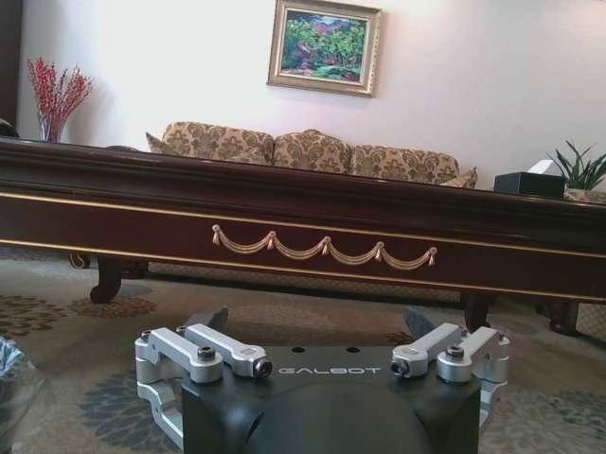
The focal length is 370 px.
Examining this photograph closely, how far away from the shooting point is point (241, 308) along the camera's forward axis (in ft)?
5.084

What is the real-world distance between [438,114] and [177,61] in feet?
6.551

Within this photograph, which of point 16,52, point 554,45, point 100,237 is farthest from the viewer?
point 554,45

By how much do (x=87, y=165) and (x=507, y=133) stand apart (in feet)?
9.852

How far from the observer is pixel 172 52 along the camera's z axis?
8.879ft

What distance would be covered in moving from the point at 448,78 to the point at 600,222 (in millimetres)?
2407

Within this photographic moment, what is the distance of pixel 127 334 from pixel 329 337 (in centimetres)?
65.6

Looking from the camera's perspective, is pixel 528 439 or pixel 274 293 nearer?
pixel 528 439

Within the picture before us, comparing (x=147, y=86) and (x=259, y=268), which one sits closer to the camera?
(x=259, y=268)

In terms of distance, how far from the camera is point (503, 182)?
3.372ft

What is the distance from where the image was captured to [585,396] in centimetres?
101.8

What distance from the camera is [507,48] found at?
280.2cm

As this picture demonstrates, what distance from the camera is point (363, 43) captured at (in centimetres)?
274.7

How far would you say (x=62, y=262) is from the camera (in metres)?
2.049

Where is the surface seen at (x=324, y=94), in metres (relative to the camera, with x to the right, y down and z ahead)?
(0.196, -1.019, 2.774)

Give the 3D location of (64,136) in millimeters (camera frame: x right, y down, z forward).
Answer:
(-1682, -673, 2652)

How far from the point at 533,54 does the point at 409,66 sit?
3.187ft

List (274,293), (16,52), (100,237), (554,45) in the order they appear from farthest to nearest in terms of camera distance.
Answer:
1. (554,45)
2. (16,52)
3. (274,293)
4. (100,237)

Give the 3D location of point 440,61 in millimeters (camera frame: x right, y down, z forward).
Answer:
(1081, -1282, 2789)

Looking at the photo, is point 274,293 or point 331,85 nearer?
point 274,293

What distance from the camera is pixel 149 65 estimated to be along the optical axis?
270.6 cm

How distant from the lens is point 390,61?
2.775 m

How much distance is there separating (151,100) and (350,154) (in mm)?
1517
